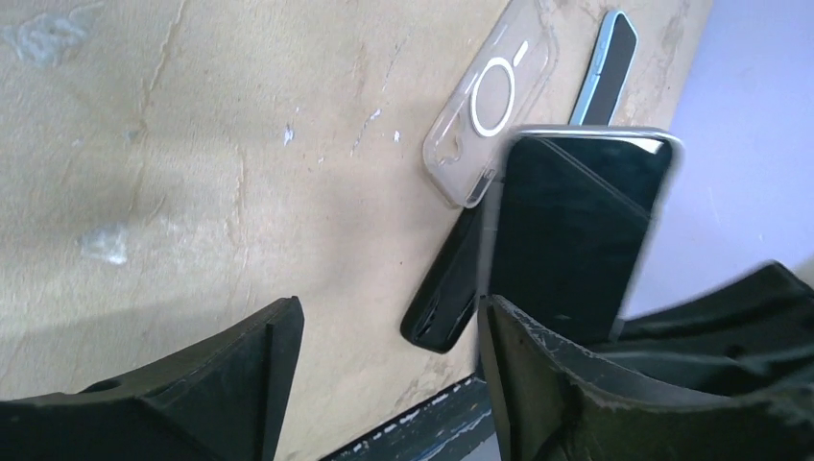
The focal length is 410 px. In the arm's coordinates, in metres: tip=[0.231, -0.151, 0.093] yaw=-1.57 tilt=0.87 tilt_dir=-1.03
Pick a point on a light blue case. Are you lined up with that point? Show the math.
Light blue case: at (609, 23)
Going straight down, the gripper lands at: (270, 232)
Error right in the image: about 0.348 m
Error up in the image: about 0.107 m
Image right, in the arm's axes = (cos(yaw), sin(yaw)) = (cos(-1.57), sin(-1.57)) = (0.001, -1.000)
Image up, in the arm's axes = (-sin(yaw), cos(yaw)) = (1.000, 0.001)
Move = error right * image right + error up * image up = 0.348 * (0.001, -1.000) + 0.107 * (1.000, 0.001) = (0.107, -0.348) m
Target = tip + move = (0.231, -0.151) + (0.107, -0.348) = (0.338, -0.499) m
Length of the move = sqrt(0.107^2 + (-0.348)^2) = 0.364 m
Lined up (within 0.02 m)? 0.364 >= 0.02, so no
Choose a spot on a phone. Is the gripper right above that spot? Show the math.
Phone: at (614, 48)
Going straight down, the gripper lands at: (270, 232)
Error right in the image: about 0.358 m
Error up in the image: about 0.086 m
Image right, in the arm's axes = (cos(yaw), sin(yaw)) = (cos(-1.57), sin(-1.57)) = (0.001, -1.000)
Image up, in the arm's axes = (-sin(yaw), cos(yaw)) = (1.000, 0.001)
Move = error right * image right + error up * image up = 0.358 * (0.001, -1.000) + 0.086 * (1.000, 0.001) = (0.086, -0.358) m
Target = tip + move = (0.231, -0.151) + (0.086, -0.358) = (0.317, -0.509) m
Length of the move = sqrt(0.086^2 + (-0.358)^2) = 0.368 m
Lined up (within 0.02 m)? 0.368 >= 0.02, so no
